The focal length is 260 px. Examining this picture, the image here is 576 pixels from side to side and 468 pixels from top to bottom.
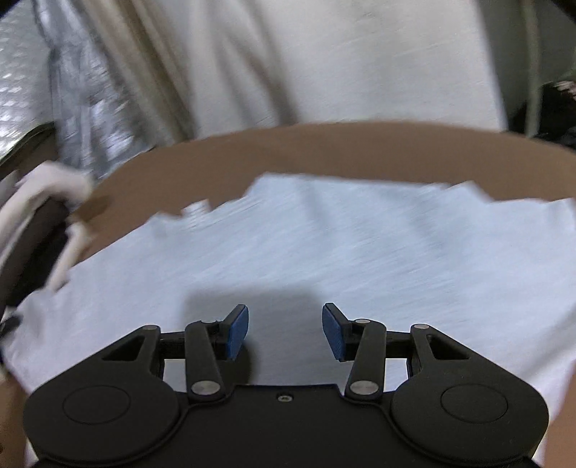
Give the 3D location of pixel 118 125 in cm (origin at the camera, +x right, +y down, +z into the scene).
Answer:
(-64.5, -51.9, 82.9)

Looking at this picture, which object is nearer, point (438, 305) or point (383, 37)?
point (438, 305)

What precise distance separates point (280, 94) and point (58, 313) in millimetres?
604

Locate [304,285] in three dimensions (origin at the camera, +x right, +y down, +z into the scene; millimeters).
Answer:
(17, 21, 194)

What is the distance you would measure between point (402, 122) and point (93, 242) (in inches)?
22.24

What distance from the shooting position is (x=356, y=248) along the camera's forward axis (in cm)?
19.6

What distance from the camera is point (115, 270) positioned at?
298 mm

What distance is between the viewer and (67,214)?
364mm

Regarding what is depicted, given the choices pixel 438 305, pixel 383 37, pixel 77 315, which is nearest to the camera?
pixel 438 305

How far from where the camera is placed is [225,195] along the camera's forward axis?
0.337m

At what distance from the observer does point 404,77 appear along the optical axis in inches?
15.81

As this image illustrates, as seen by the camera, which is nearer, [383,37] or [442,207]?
[442,207]

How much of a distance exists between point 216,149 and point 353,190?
342 mm

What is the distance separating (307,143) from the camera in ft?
1.235

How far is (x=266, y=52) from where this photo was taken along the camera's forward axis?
460 millimetres

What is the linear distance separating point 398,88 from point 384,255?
439 mm

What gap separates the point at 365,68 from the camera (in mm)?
416
